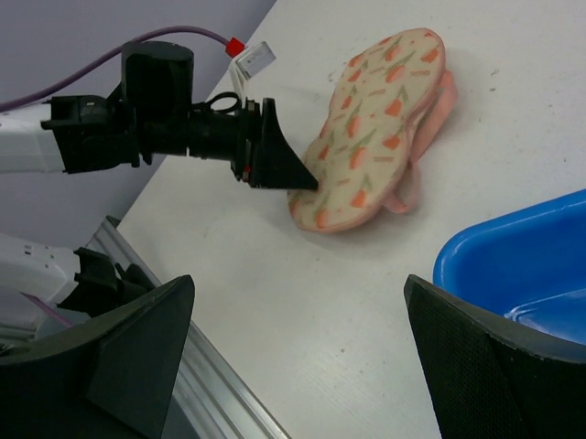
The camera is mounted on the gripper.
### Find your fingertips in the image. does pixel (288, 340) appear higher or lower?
Pixel (288, 340) is lower in the image.

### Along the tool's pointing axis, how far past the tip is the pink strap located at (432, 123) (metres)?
That'd be 0.294 m.

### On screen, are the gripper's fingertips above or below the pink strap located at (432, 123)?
The gripper's fingertips appear below the pink strap located at (432, 123) in the photo.

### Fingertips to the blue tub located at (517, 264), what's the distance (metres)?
0.230 m.

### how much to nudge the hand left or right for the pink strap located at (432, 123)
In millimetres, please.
Close to 162 mm to the right.

